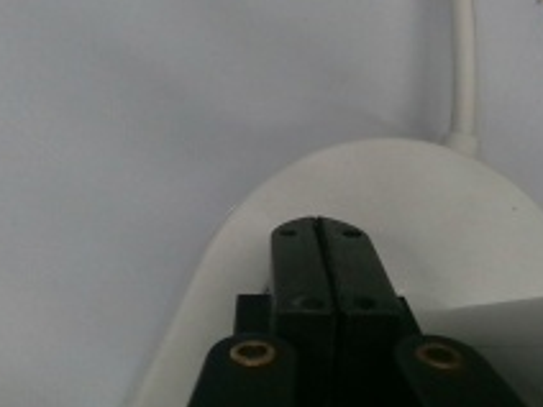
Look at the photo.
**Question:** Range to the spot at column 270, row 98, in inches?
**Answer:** 6.2

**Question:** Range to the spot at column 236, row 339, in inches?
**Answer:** 2.8

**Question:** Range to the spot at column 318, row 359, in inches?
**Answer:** 2.8

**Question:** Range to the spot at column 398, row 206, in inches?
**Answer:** 5.0

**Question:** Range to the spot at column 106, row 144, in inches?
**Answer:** 5.6

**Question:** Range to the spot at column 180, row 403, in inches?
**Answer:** 4.0

